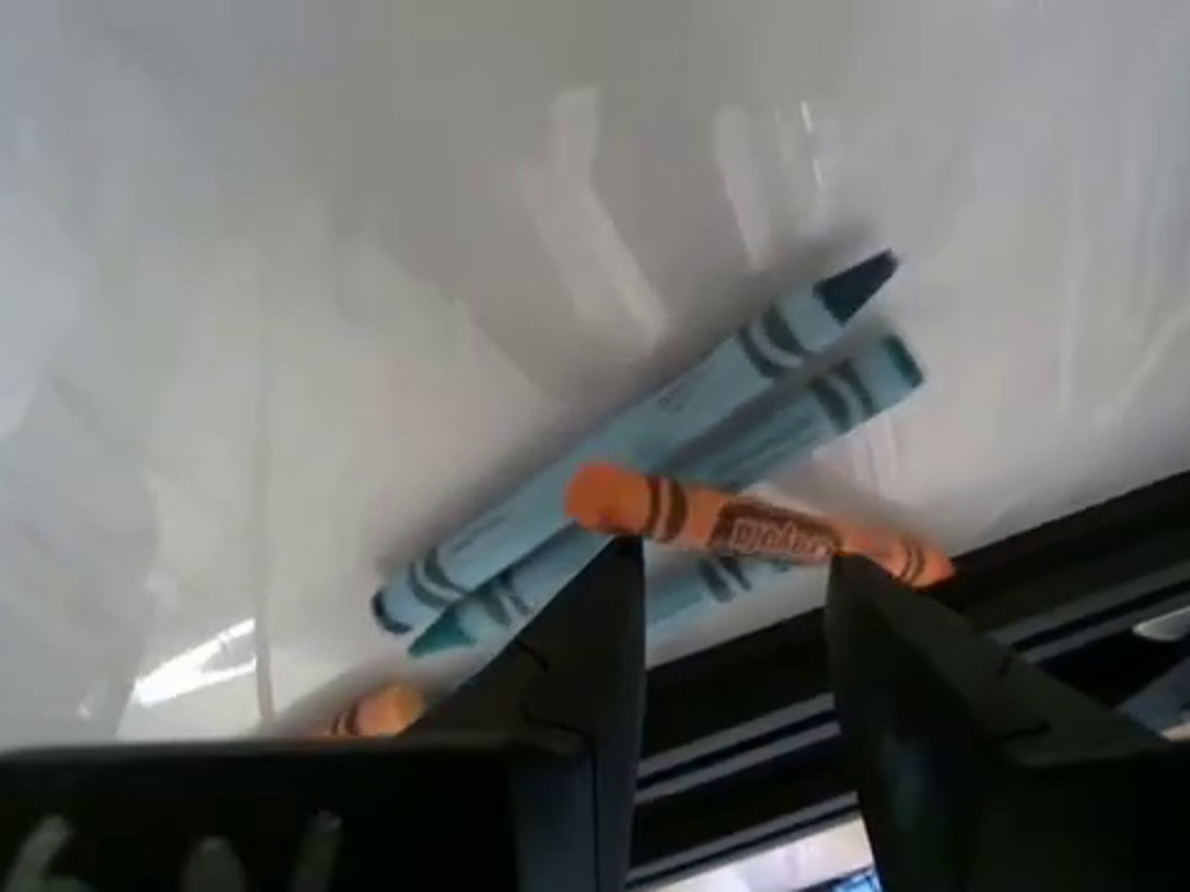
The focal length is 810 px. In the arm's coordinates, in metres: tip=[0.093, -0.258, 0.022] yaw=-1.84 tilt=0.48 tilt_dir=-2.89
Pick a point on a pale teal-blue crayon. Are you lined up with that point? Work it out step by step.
Pale teal-blue crayon: at (657, 426)
Where the gripper would land: (705, 514)
Error right in the image ~ -0.006 m
Error up in the image ~ 0.013 m
Image right, in the arm's axes = (cos(yaw), sin(yaw)) = (cos(-1.84), sin(-1.84)) = (-0.266, -0.964)
Image up, in the arm's axes = (-sin(yaw), cos(yaw)) = (0.964, -0.266)
Move = error right * image right + error up * image up = -0.006 * (-0.266, -0.964) + 0.013 * (0.964, -0.266) = (0.014, 0.002) m
New position = tip + move = (0.093, -0.258) + (0.014, 0.002) = (0.107, -0.256) m
Distance to move = sqrt(0.014**2 + 0.002**2) = 0.014 m
Lined up (within 0.02 m)? 0.014 < 0.02, so yes
